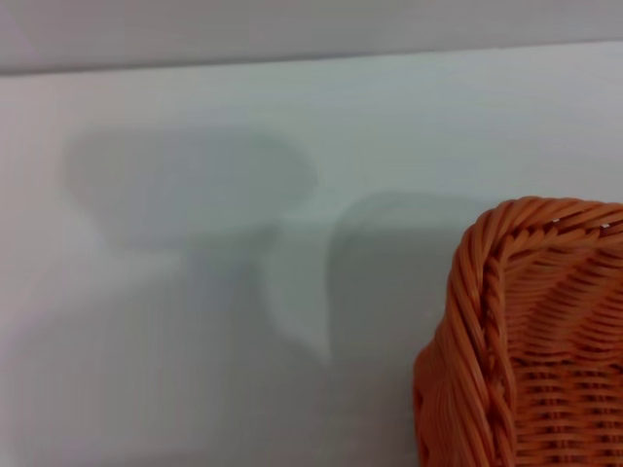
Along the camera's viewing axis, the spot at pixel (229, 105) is 318 millimetres out.
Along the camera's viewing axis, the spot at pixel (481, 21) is 321 millimetres out.
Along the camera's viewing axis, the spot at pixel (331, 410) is 273 millimetres out.
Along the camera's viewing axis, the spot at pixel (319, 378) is 275 millimetres out.
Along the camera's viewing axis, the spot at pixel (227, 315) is 280 millimetres out.
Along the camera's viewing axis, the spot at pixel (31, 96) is 312 millimetres out.
